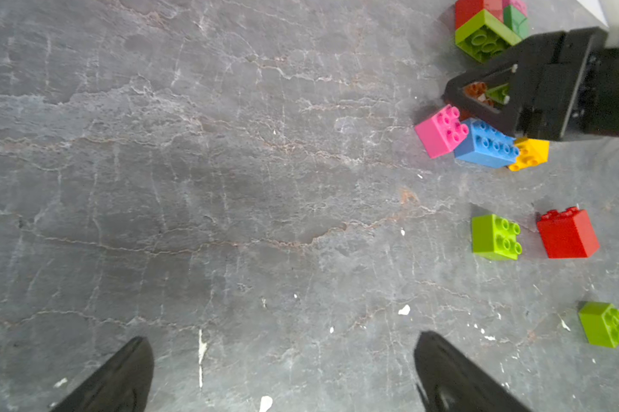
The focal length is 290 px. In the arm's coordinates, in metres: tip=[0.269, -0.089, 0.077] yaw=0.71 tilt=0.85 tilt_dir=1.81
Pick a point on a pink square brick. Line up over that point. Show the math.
Pink square brick: at (442, 131)
Where the gripper would land: (221, 322)
Gap right in the image ≈ 0.174 m
Gap up in the image ≈ 0.131 m
Image right, in the arm's axes = (cos(yaw), sin(yaw)) = (cos(0.71), sin(0.71)) = (0.758, 0.652)
Image up, in the arm's axes = (-sin(yaw), cos(yaw)) = (-0.652, 0.758)
Move = gap right * image right + gap up * image up = 0.174 * (0.758, 0.652) + 0.131 * (-0.652, 0.758) = (0.046, 0.213) m
New position = tip + move = (0.269, -0.089) + (0.046, 0.213) = (0.315, 0.124) m
Distance to move = sqrt(0.046^2 + 0.213^2) = 0.218 m
Lined up before the move (within 0.02 m)? 0.218 >= 0.02, so no
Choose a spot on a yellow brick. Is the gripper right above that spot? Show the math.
Yellow brick: at (533, 156)
Where the gripper would land: (221, 322)
Gap right in the image ≈ 0.297 m
Gap up in the image ≈ 0.127 m
Image right, in the arm's axes = (cos(yaw), sin(yaw)) = (cos(0.71), sin(0.71)) = (0.758, 0.652)
Image up, in the arm's axes = (-sin(yaw), cos(yaw)) = (-0.652, 0.758)
Move = gap right * image right + gap up * image up = 0.297 * (0.758, 0.652) + 0.127 * (-0.652, 0.758) = (0.142, 0.290) m
New position = tip + move = (0.269, -0.089) + (0.142, 0.290) = (0.411, 0.201) m
Distance to move = sqrt(0.142^2 + 0.290^2) = 0.323 m
Lined up (within 0.02 m)? 0.323 >= 0.02, so no
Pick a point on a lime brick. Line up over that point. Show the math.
Lime brick: at (599, 315)
Where the gripper would land: (221, 322)
Gap right in the image ≈ 0.386 m
Gap up in the image ≈ -0.017 m, after correcting for the viewing angle (in raw pixels, the point is above the landing spot)
Image right, in the arm's axes = (cos(yaw), sin(yaw)) = (cos(0.71), sin(0.71)) = (0.758, 0.652)
Image up, in the arm's axes = (-sin(yaw), cos(yaw)) = (-0.652, 0.758)
Move = gap right * image right + gap up * image up = 0.386 * (0.758, 0.652) + (-0.017) * (-0.652, 0.758) = (0.304, 0.239) m
New position = tip + move = (0.269, -0.089) + (0.304, 0.239) = (0.573, 0.150) m
Distance to move = sqrt(0.304^2 + 0.239^2) = 0.387 m
Lined up before the move (within 0.02 m)? 0.387 >= 0.02, so no
